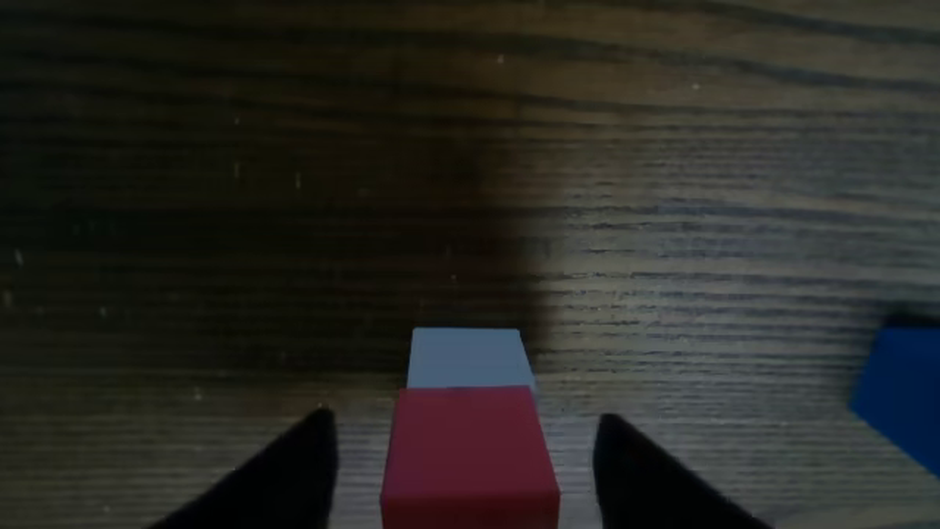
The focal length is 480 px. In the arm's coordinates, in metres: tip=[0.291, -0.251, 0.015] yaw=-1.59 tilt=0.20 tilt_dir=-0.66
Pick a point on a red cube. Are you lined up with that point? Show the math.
Red cube: pixel (467, 468)
Spot straight below the gripper: (455, 376)
Gap right in the image ≈ 0.000 m
Gap up in the image ≈ 0.012 m (as if seen from straight overhead; perspective puts the point's pixel below the landing spot)
Image right, in the arm's axes = (cos(yaw), sin(yaw)) = (cos(-1.59), sin(-1.59)) = (-0.019, -1.000)
Image up, in the arm's axes = (-sin(yaw), cos(yaw)) = (1.000, -0.019)
Move = gap right × image right + gap up × image up = 0.000 × (-0.019, -1.000) + 0.012 × (1.000, -0.019) = (0.012, 0.000) m
New position = tip + move = (0.291, -0.251) + (0.012, 0.000) = (0.303, -0.251) m
Distance to move = √(0.012² + 0.000²) = 0.012 m
Lined up (within 0.02 m)? 0.012 < 0.02, so yes
